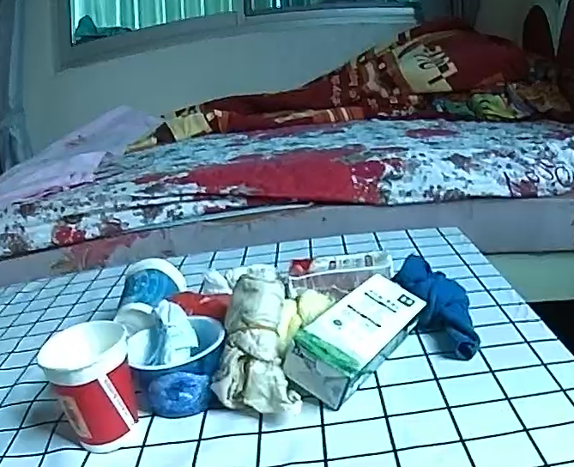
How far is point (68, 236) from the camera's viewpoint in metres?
0.82

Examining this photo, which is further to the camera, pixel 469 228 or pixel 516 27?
pixel 516 27

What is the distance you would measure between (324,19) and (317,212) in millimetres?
1617

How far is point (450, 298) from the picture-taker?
438mm

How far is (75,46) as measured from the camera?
2159 mm

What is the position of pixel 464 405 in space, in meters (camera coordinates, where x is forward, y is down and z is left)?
(0.339, 0.119, -0.124)

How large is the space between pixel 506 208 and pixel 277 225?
361mm

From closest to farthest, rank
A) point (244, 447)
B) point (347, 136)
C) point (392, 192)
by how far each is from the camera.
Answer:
point (244, 447), point (392, 192), point (347, 136)

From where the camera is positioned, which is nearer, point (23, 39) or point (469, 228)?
point (469, 228)

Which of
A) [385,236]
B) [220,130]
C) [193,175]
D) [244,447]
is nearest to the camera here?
[244,447]

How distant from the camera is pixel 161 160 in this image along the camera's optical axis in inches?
44.90

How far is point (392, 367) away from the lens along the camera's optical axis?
1.320 ft

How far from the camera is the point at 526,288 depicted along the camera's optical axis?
0.84 m

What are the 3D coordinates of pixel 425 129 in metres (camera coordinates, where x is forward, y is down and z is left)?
(1.263, -0.269, -0.327)

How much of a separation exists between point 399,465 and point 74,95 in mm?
2278

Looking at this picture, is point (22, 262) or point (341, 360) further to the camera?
point (22, 262)

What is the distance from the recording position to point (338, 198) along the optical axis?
2.616ft

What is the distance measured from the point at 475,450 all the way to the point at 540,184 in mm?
617

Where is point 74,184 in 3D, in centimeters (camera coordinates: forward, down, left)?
(108.3, -12.9, 46.2)

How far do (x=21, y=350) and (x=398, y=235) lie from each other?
0.51 m

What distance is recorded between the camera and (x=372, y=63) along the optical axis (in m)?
1.85

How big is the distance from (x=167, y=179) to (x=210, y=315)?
1.583ft

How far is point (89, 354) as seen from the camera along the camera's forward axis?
37.2 cm
